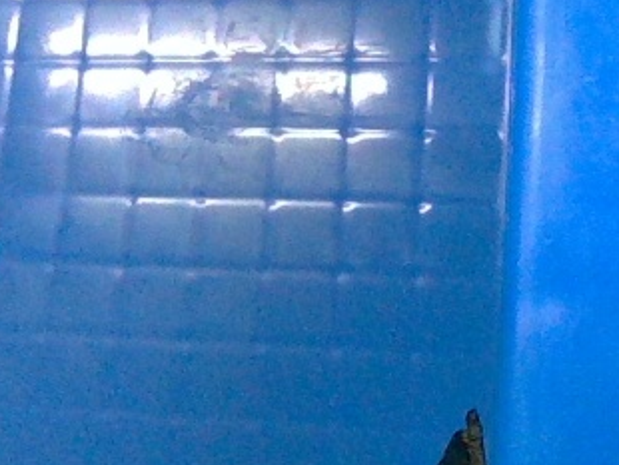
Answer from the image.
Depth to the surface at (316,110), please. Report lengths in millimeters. 235
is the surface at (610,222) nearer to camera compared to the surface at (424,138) yes
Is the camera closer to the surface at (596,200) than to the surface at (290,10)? yes
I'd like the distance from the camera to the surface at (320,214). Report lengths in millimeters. 230
